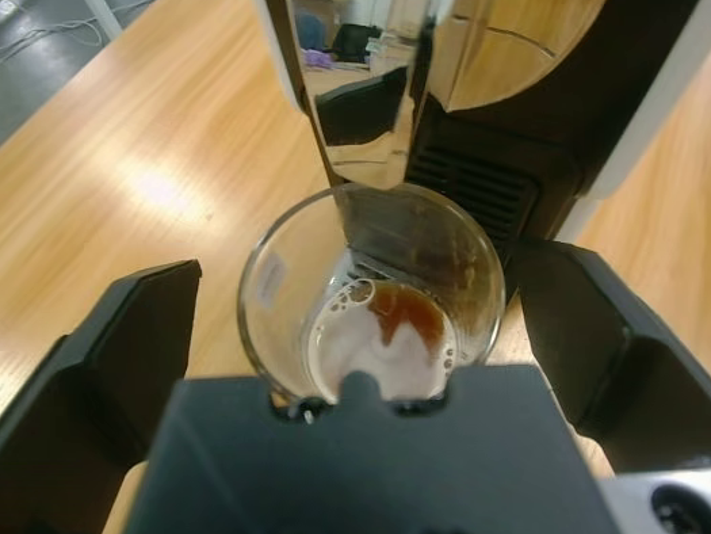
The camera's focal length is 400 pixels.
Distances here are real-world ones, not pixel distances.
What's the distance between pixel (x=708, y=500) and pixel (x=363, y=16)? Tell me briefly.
Looks like 0.080 m.

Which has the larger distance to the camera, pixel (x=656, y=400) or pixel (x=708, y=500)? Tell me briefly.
I think pixel (x=656, y=400).

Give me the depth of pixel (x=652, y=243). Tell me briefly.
The camera is 0.219 m from pixel (x=652, y=243).

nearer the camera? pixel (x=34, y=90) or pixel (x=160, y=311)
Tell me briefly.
Pixel (x=160, y=311) is in front.

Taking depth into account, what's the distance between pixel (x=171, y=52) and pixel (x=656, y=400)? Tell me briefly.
About 0.418 m.

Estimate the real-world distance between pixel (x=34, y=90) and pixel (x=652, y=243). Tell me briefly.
It comes to 2.283 m.

